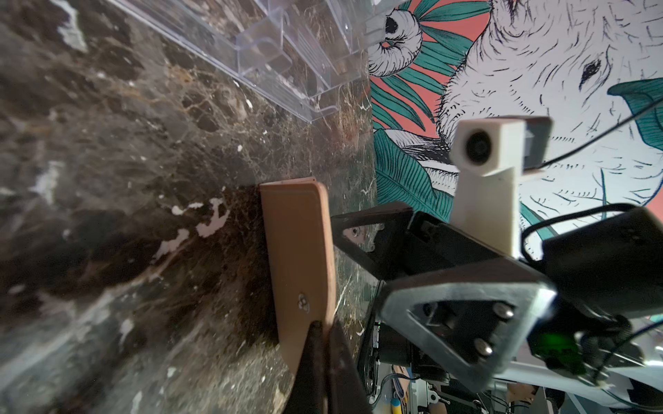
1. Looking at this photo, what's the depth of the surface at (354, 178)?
0.396 m
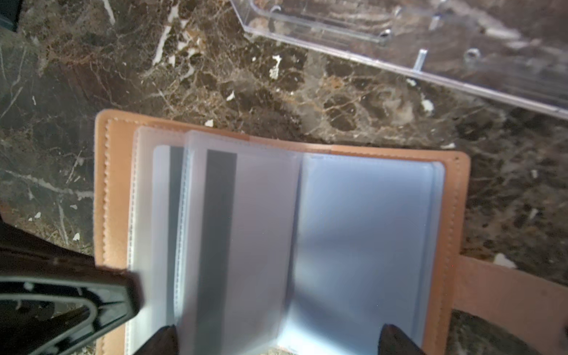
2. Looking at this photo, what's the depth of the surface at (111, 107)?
0.186 m
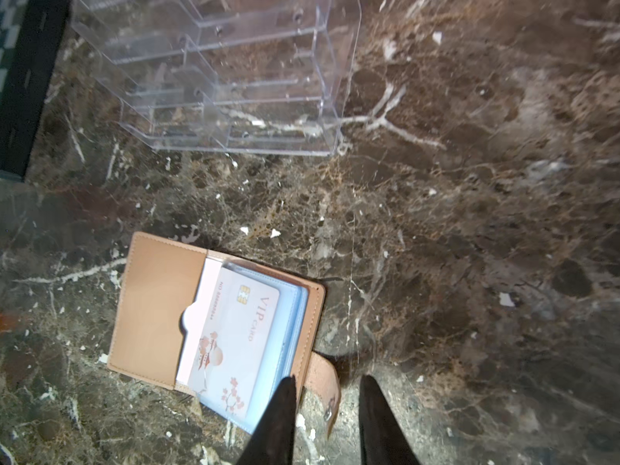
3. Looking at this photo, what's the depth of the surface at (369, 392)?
0.079 m
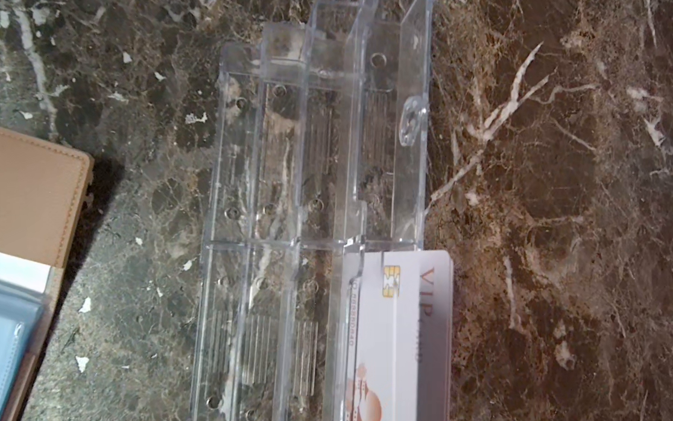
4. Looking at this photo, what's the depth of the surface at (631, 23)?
0.272 m
